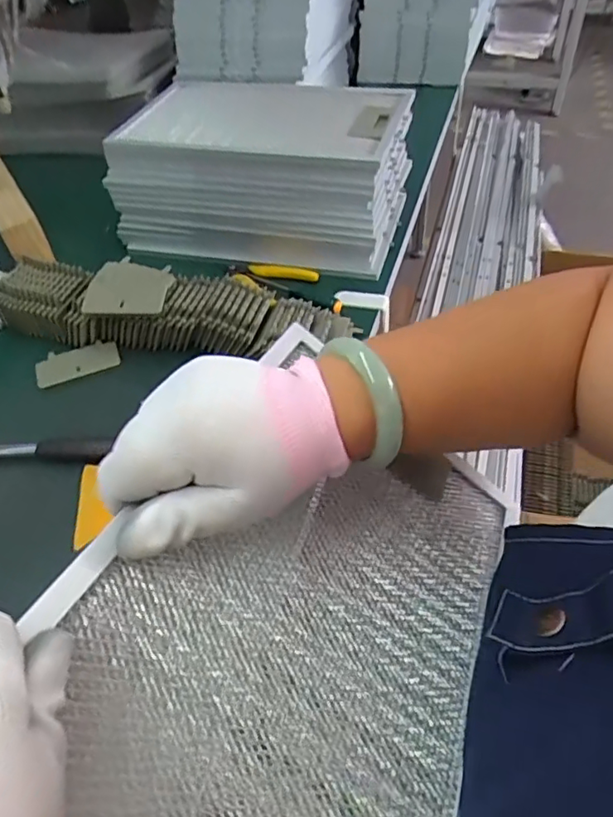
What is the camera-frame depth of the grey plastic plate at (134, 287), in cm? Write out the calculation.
Edges: (88, 286), (170, 286)
Real size across the line of sight ≈ 8.8 cm
Size in the image = 170 - 88 = 82 px
Focal length ≈ 580 px
Depth = focal length × real size / size in the image = 580 × 8.8 / 82 = 62.2 cm
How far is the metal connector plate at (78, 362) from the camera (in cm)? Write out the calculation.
Edges: (35, 374), (118, 350)
Real size across the line of sight ≈ 9.2 cm
Size in the image = √((118 - 35)² + (374 - 350)²) = 86 px
Depth = focal length × real size / size in the image = 580 × 9.2 / 86 = 62.0 cm
